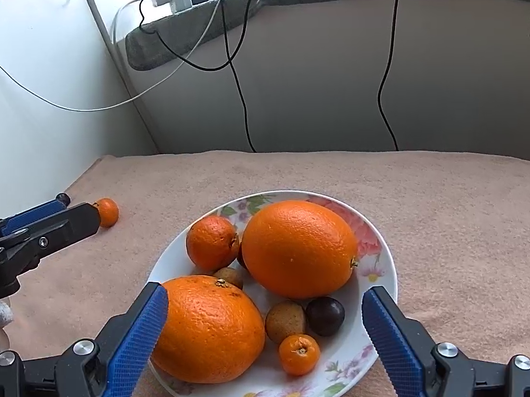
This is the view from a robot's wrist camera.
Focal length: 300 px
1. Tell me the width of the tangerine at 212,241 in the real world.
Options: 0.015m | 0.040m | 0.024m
0.040m
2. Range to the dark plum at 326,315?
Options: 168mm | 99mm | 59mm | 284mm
168mm
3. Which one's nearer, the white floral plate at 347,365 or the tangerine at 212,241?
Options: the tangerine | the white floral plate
the white floral plate
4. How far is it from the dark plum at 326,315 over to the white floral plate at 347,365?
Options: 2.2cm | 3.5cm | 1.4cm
3.5cm
